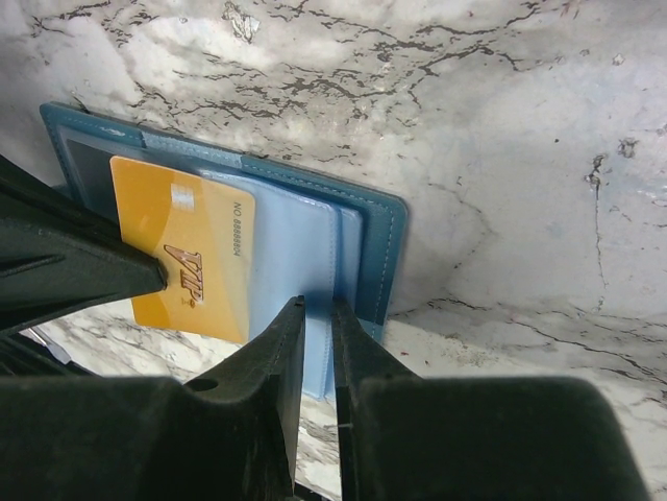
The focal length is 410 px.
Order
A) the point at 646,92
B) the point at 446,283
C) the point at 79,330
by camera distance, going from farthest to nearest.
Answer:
the point at 79,330 > the point at 446,283 > the point at 646,92

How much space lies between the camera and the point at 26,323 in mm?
154

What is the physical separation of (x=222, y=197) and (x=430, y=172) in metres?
0.071

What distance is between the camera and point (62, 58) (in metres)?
0.153

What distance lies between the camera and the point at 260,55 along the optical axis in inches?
4.54

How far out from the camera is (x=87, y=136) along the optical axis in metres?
0.159

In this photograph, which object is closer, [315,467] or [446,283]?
[446,283]

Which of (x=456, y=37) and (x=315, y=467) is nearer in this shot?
(x=456, y=37)

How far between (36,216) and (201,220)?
57 mm

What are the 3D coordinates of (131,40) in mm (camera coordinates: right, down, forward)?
(-67, -70, 133)

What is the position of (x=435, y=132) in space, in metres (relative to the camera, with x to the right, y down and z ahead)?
(0.025, -0.031, 0.105)

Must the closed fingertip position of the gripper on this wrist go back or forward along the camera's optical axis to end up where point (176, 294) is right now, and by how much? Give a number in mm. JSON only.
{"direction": "forward", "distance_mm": 26}

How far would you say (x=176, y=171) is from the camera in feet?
0.448

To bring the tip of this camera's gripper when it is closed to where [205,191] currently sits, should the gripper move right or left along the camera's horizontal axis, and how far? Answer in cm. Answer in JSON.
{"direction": "left", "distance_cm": 3.9}

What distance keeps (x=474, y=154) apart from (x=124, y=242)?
0.134 m

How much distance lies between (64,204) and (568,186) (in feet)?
0.558

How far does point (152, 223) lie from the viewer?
152mm

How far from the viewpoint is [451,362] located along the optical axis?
0.147m

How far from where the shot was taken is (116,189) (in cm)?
14.3

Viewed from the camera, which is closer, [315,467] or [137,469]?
[137,469]

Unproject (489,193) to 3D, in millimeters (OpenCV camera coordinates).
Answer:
(40, -16, 107)

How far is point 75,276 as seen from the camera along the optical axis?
0.511 feet

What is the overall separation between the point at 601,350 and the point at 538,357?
0.71 inches

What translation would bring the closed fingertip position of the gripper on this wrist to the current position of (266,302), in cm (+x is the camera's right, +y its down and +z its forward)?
(-2.2, 0.0, 1.1)

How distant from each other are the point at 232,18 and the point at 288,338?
8.9 cm

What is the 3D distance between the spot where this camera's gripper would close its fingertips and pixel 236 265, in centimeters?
3.7

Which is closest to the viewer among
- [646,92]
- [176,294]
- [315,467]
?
[646,92]
